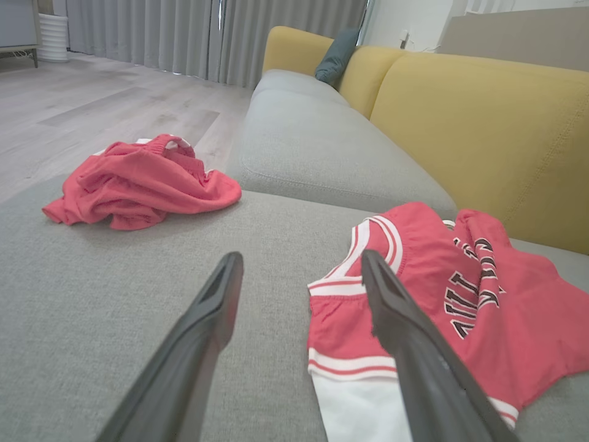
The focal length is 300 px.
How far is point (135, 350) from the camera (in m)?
0.200
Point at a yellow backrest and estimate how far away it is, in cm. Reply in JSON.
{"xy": [538, 139], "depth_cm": 59.2}
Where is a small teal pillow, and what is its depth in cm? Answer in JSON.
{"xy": [331, 68], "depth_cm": 220.1}
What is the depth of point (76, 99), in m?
1.785
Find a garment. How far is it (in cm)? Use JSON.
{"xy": [140, 182], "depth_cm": 28.7}
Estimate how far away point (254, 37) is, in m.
3.219
